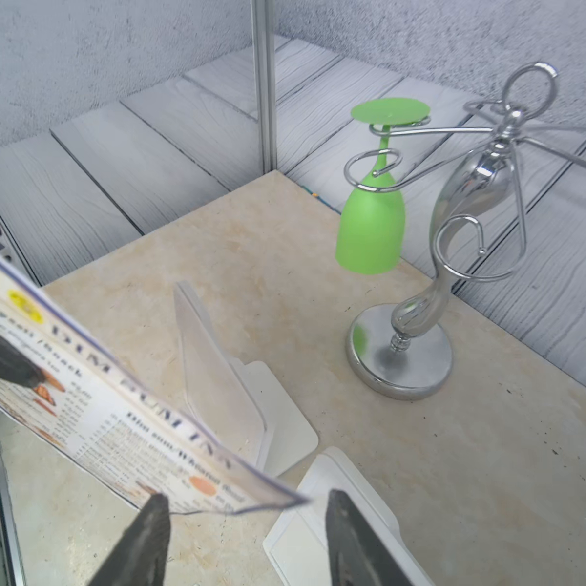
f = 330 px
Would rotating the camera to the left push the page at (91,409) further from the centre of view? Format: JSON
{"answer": "no"}
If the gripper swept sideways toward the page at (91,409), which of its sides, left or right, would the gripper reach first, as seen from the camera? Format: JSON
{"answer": "right"}
